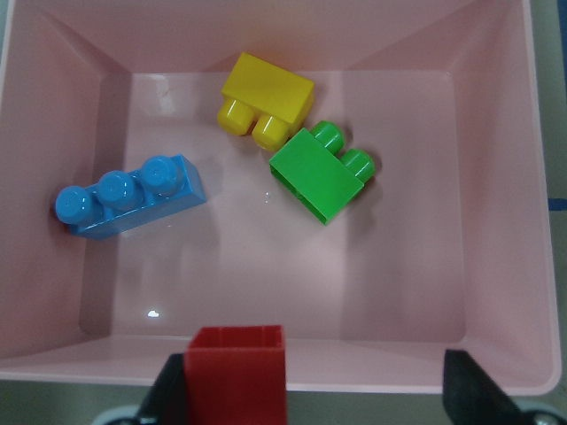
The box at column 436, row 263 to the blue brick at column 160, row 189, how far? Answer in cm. roughly 21.3 cm
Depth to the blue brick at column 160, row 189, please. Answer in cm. roughly 28.2 cm
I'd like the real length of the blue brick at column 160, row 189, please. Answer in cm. roughly 10.1 cm
